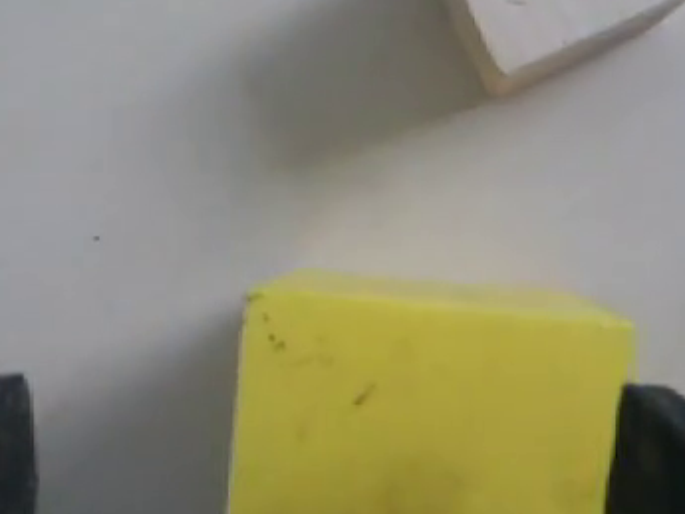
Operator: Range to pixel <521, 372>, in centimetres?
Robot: Somewhere near 14.7 centimetres.
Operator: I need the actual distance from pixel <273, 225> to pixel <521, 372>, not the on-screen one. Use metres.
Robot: Best guess: 0.080 metres.
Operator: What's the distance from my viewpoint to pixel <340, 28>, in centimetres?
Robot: About 20.9 centimetres from the camera.
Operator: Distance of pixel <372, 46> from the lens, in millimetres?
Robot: Around 208 millimetres.
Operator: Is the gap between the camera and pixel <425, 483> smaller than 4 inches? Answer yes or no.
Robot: no
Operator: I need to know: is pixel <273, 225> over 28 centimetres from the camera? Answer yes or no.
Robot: no
